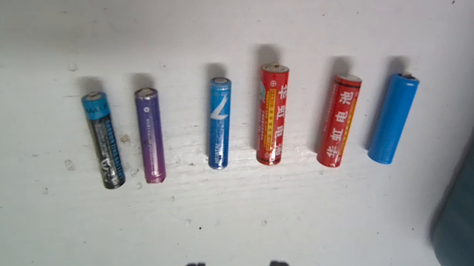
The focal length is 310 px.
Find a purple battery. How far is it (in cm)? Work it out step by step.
Pixel: (145, 96)
Endpoints: (145, 88), (155, 182)
Span in pixels = sqrt((155 - 145)^2 + (182 - 88)^2) = 95 px
Real span: about 4.3 cm
Depth = focal length * real span / span in pixels = 310 * 4.3 / 95 = 14.0 cm
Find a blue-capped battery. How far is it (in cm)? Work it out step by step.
Pixel: (403, 83)
Endpoints: (377, 161), (407, 74)
Span in pixels = sqrt((407 - 377)^2 + (161 - 74)^2) = 92 px
Real span: about 4.9 cm
Depth = focal length * real span / span in pixels = 310 * 4.9 / 92 = 16.5 cm
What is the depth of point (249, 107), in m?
0.155
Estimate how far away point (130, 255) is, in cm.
17.0
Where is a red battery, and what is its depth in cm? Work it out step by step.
Pixel: (345, 87)
Endpoints: (326, 166), (349, 74)
Span in pixels = sqrt((349 - 326)^2 + (166 - 74)^2) = 95 px
Real span: about 4.8 cm
Depth = focal length * real span / span in pixels = 310 * 4.8 / 95 = 15.7 cm
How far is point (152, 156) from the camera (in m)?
0.141
